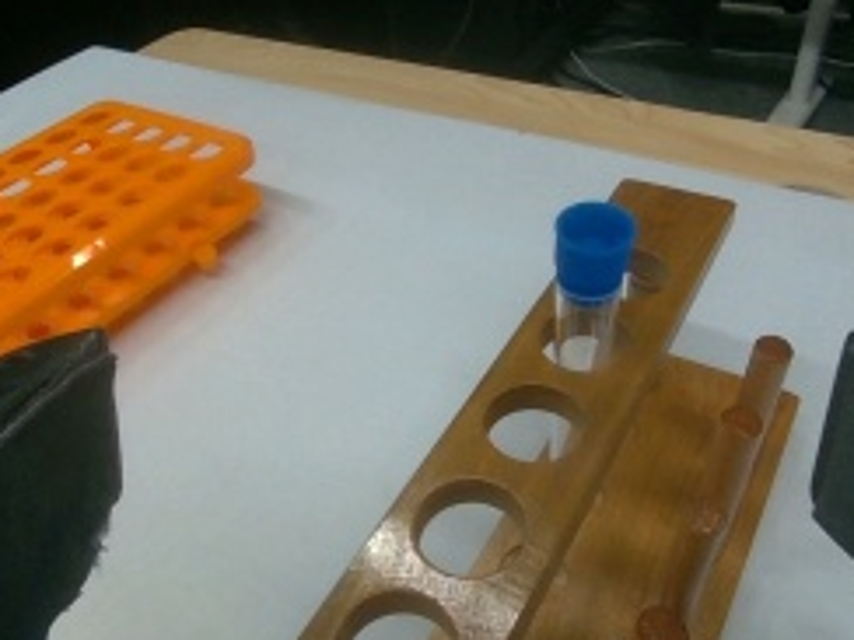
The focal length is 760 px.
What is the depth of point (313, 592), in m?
0.241
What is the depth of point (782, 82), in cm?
174.8
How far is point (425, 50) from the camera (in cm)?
164.6
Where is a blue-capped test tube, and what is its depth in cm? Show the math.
Position in the image: (596, 225)
Endpoints: (558, 285), (621, 288)
Size in pixels = sqrt((621 - 558)^2 + (288 - 285)^2) = 63 px
Real size: about 1.3 cm
Depth = focal length * real size / size in pixels = 760 * 1.3 / 63 = 15.7 cm
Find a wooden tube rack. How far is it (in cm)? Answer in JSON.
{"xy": [575, 627], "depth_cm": 20.8}
